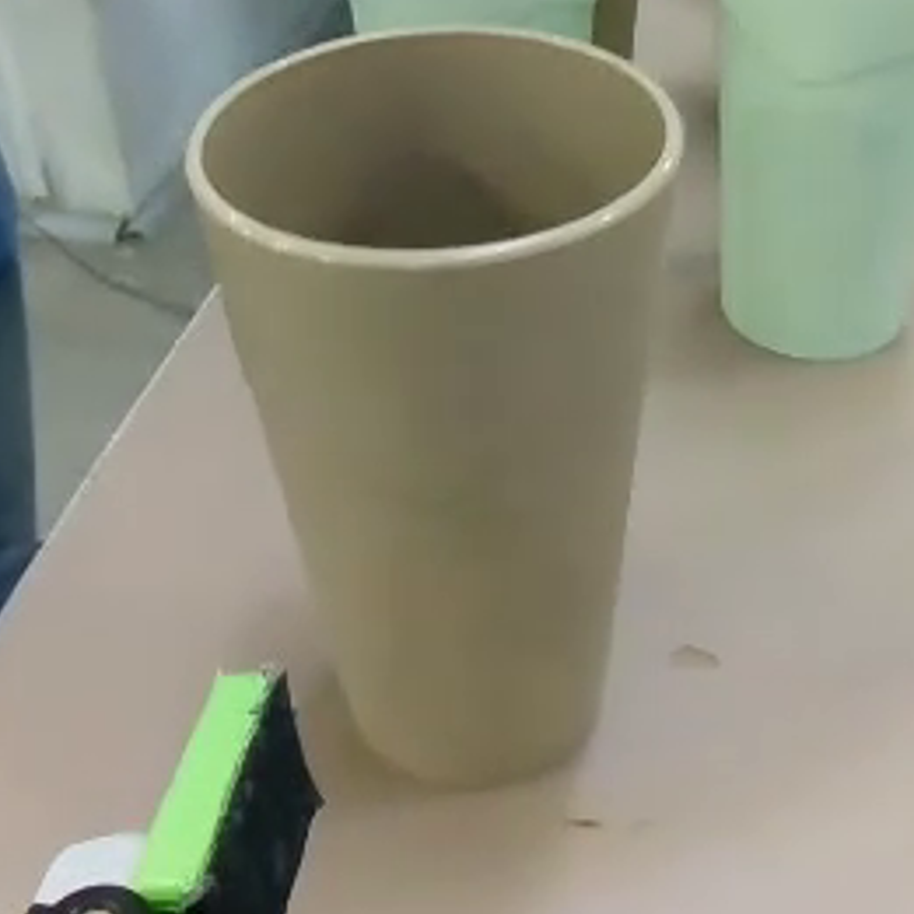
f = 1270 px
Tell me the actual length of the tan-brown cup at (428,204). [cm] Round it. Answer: 15 centimetres.
